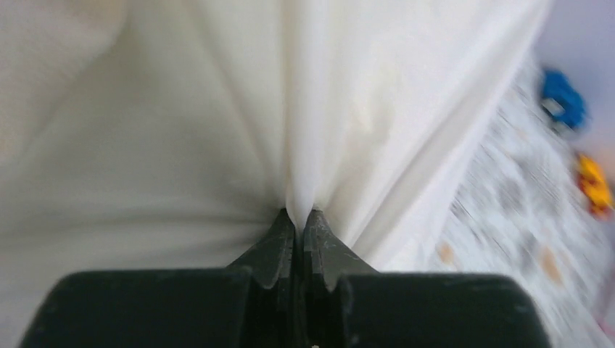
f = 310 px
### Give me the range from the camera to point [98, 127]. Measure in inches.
About 6.7 in.

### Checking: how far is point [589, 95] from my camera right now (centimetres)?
Point [589, 95] sits about 44.0 cm away.

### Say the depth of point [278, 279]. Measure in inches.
Point [278, 279] sits about 2.7 in away.

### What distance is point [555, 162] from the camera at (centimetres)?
Looks like 46.5 cm.

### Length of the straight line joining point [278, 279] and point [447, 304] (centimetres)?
My estimate is 4.4 cm.

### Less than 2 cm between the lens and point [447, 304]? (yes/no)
no

